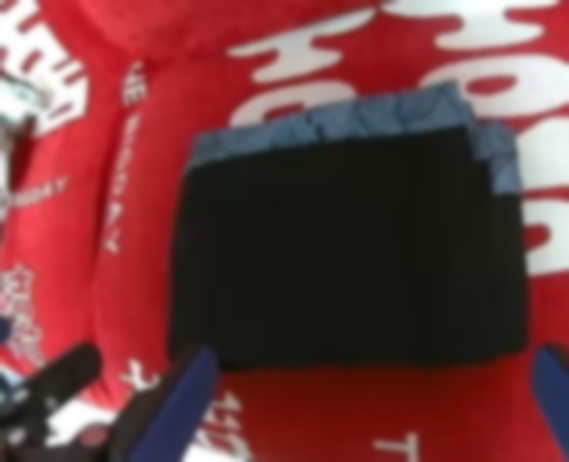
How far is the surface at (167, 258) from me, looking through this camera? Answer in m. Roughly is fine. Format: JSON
{"estimate_m": 0.46}
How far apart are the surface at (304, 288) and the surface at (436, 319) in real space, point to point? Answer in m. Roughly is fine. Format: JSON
{"estimate_m": 0.10}
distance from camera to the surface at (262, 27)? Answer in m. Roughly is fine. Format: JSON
{"estimate_m": 0.43}
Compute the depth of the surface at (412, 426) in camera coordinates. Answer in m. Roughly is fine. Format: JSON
{"estimate_m": 0.31}
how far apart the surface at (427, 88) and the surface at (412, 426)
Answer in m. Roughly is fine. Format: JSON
{"estimate_m": 0.28}
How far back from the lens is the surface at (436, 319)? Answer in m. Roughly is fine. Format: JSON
{"estimate_m": 0.27}
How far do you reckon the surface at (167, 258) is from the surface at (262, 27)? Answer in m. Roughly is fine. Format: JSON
{"estimate_m": 0.28}
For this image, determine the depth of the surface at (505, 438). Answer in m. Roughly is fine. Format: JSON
{"estimate_m": 0.28}
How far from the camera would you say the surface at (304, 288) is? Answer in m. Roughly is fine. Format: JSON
{"estimate_m": 0.31}
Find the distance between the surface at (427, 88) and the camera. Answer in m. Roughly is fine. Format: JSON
{"estimate_m": 0.27}
